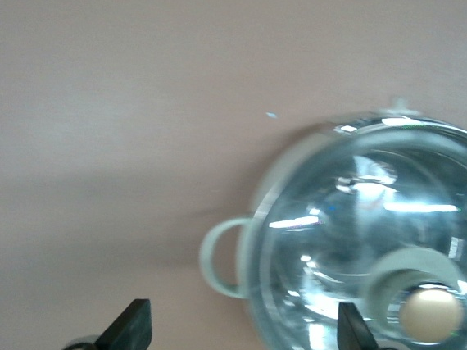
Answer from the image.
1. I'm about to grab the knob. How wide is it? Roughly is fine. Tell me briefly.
roughly 4 cm
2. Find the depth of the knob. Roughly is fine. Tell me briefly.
Depth: 19 cm.
